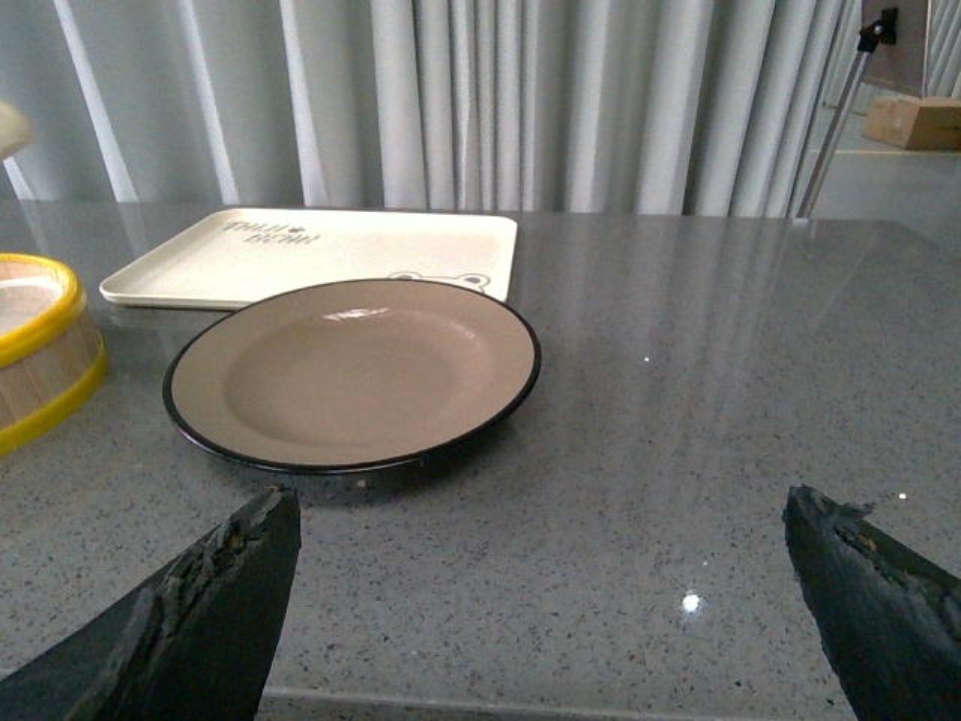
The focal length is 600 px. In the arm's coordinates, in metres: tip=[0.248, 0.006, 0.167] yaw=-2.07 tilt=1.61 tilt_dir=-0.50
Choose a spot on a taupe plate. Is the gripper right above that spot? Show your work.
Taupe plate: pixel (358, 374)
Where the gripper would land: below the picture
Error right in the picture ≈ -0.096 m
Error up in the picture ≈ 0.276 m
Picture right, in the arm's axes = (cos(yaw), sin(yaw)) = (cos(-2.07), sin(-2.07)) = (-0.479, -0.878)
Picture up, in the arm's axes = (-sin(yaw), cos(yaw)) = (0.878, -0.479)
Move = error right × picture right + error up × picture up = -0.096 × (-0.479, -0.878) + 0.276 × (0.878, -0.479) = (0.288, -0.048) m
New position = tip + move = (0.248, 0.006) + (0.288, -0.048) = (0.536, -0.042) m
Distance to move = √(0.288² + (-0.048)²) = 0.292 m
Lined up (within 0.02 m)? 0.292 ≥ 0.02, so no
